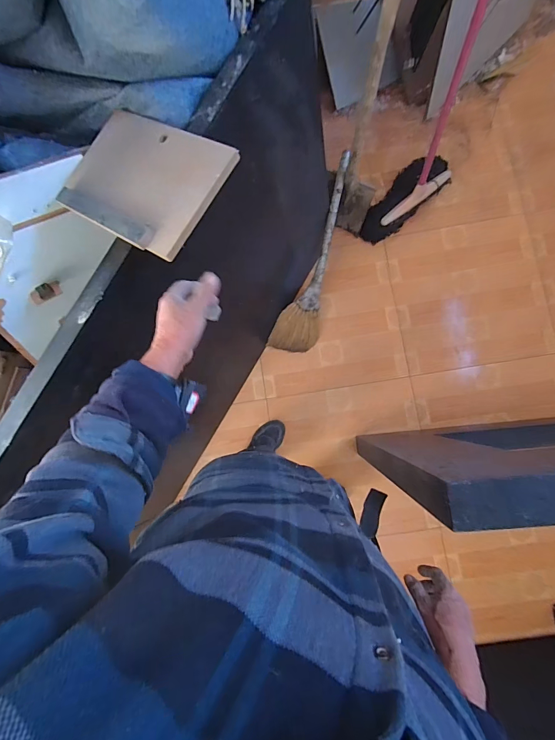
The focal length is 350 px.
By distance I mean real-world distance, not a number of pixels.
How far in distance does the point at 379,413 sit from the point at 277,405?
16.93 inches

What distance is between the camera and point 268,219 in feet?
3.421

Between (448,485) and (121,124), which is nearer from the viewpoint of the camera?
(448,485)

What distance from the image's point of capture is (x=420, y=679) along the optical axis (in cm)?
22.7

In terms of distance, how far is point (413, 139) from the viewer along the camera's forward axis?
1.631 metres

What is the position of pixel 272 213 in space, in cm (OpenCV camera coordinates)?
(-1.5, -46.7, 103.5)

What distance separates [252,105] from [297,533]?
2.571 feet

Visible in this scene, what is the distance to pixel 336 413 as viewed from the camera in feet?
4.853

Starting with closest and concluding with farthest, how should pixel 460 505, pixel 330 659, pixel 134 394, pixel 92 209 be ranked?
pixel 330 659
pixel 134 394
pixel 460 505
pixel 92 209

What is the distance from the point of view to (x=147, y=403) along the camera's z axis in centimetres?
40.5

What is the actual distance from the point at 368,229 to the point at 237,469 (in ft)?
4.088

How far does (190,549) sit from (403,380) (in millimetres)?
1361

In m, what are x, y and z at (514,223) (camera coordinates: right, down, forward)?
(0.999, -0.617, 1.466)

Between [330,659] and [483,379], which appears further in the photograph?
[483,379]

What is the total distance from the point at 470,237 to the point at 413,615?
1.572 metres

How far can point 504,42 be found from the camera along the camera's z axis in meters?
1.440

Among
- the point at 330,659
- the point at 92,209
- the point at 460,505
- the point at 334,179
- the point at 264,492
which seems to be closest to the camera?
the point at 330,659

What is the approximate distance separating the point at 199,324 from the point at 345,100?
157.2 centimetres

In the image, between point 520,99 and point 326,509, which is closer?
point 326,509

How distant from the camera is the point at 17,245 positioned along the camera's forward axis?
0.722m

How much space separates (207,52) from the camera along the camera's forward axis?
24.25 inches

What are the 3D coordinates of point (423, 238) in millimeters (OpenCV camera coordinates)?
(629, -568, 1501)

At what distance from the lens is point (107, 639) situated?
14.9cm
